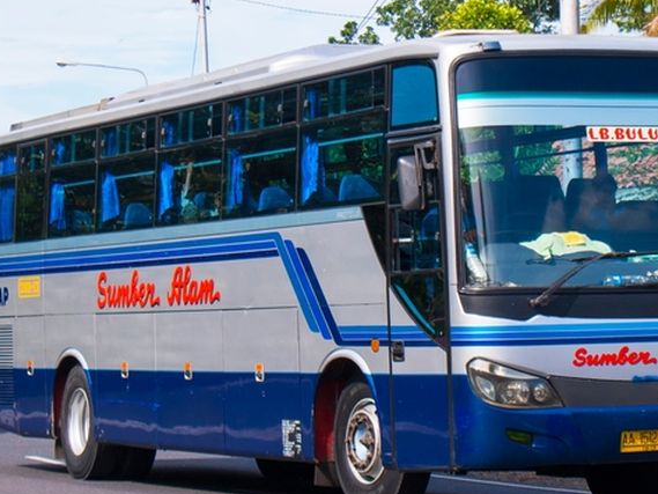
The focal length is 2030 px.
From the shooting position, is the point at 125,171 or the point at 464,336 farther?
the point at 125,171

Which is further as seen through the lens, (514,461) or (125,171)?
(125,171)

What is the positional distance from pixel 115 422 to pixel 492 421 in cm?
655

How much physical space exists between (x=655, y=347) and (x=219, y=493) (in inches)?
222

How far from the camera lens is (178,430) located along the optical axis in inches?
714

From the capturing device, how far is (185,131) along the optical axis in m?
18.1

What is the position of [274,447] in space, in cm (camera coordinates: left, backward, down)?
(44, -1637, 161)

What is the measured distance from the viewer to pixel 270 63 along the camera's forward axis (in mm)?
17034

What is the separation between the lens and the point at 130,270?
1912 cm

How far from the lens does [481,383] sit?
1375 cm

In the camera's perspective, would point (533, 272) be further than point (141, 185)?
No

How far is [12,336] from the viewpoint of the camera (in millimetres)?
21879

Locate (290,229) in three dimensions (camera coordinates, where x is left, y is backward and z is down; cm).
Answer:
(30, -1626, -14)

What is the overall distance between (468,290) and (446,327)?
0.36 m

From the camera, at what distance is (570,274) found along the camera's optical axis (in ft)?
45.0

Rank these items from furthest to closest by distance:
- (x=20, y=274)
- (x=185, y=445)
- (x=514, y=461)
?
(x=20, y=274)
(x=185, y=445)
(x=514, y=461)

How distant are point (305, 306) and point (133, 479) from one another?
16.2 ft

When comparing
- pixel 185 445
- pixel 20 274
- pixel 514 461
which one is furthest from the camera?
pixel 20 274

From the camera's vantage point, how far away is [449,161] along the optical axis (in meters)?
13.9

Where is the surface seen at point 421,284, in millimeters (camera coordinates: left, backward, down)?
(-652, -14305, 261)

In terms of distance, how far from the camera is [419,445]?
1430 cm

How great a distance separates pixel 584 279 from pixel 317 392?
9.55 feet

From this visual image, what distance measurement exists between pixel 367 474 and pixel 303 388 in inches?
39.8
